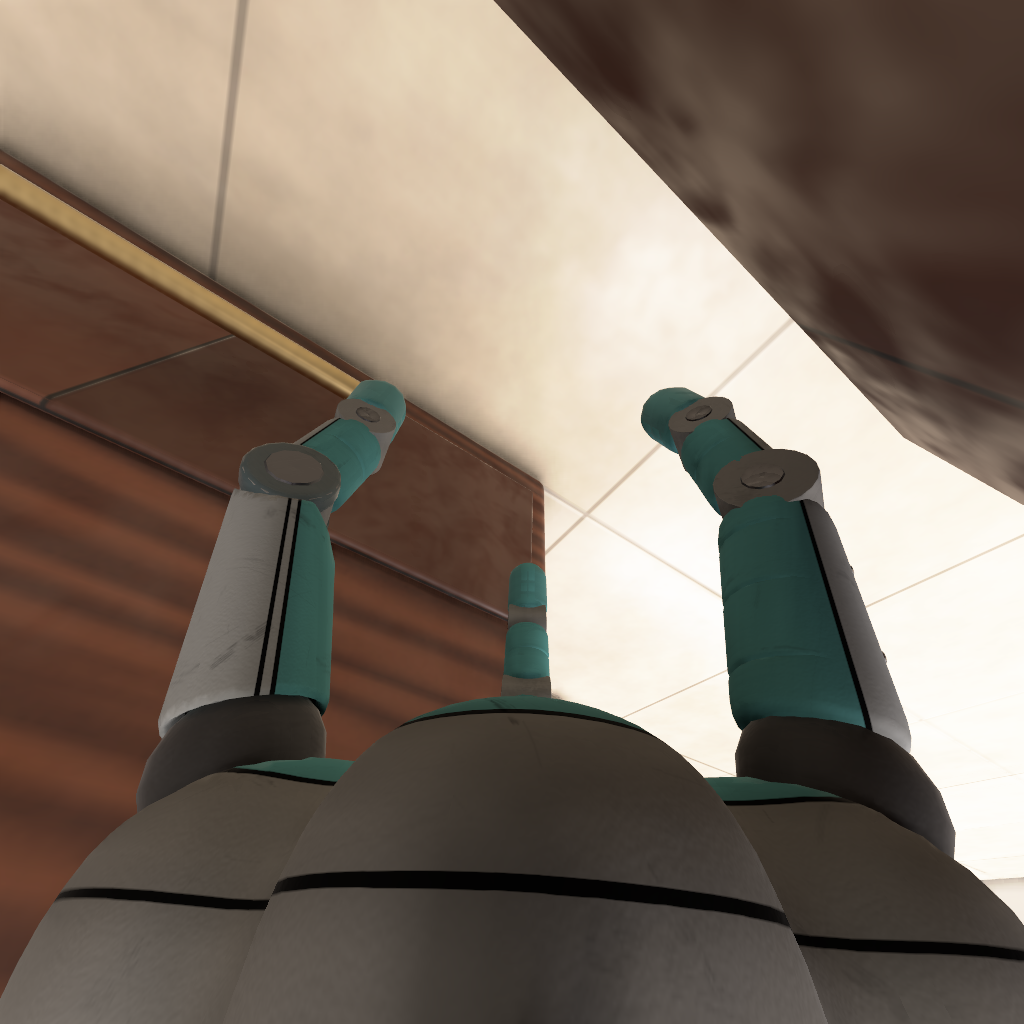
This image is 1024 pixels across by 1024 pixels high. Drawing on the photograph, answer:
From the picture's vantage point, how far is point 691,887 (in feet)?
0.072

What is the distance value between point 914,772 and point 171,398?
315 mm

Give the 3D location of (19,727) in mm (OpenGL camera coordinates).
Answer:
(-154, -67, -113)

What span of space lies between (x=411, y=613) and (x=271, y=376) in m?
0.209

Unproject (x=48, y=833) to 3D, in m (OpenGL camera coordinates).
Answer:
(-0.134, -0.093, -0.104)

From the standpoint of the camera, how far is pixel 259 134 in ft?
0.881

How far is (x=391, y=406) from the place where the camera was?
0.137m

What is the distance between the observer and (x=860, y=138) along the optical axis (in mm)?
32

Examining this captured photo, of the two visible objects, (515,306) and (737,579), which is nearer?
(737,579)

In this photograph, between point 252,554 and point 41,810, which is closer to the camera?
point 252,554

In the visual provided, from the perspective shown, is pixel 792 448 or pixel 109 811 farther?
pixel 792 448

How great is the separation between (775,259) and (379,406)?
0.117m

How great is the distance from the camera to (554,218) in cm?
28.8

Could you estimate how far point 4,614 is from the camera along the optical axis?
12.6cm

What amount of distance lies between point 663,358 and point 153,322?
1.309ft

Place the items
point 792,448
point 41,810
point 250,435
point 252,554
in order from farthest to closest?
point 792,448, point 250,435, point 41,810, point 252,554

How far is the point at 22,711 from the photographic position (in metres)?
0.115

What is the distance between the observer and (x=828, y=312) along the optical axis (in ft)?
0.229

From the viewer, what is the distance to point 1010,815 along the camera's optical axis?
3.430ft

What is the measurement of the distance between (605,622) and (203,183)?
0.681 metres

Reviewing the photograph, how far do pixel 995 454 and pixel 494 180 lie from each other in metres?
0.337

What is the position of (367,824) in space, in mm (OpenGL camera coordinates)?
(-10, -22, -25)

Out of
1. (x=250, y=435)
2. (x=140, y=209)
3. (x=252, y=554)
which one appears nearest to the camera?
(x=252, y=554)
